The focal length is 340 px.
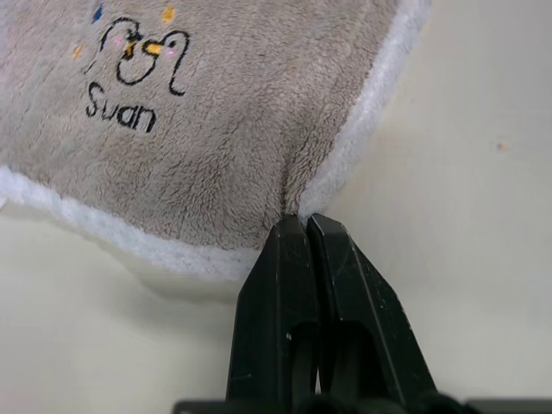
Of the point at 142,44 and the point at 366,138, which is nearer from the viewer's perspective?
the point at 366,138

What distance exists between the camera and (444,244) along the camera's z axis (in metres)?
0.097

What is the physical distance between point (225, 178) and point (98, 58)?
7.5 cm

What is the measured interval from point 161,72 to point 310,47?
53mm

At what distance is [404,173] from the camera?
0.099 metres

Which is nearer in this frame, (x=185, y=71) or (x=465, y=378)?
(x=465, y=378)

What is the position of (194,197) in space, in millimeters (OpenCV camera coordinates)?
(-25, -3, 105)

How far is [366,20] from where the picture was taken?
3.98 inches

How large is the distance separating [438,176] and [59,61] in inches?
5.78

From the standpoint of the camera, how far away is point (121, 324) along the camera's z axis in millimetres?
115

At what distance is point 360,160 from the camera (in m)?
0.098

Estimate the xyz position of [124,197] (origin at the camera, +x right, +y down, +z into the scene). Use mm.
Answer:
(-50, -4, 112)

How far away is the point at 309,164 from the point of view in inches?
3.85

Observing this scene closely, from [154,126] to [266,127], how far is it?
0.040m

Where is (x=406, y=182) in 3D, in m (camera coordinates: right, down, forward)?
(0.038, -0.008, 0.099)

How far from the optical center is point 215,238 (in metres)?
0.101

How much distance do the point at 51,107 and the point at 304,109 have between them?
10.0 centimetres

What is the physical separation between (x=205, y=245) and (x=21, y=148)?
8.7cm

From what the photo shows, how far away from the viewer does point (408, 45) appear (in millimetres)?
99

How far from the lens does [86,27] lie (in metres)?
0.133

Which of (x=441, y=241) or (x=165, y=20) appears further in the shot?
(x=165, y=20)
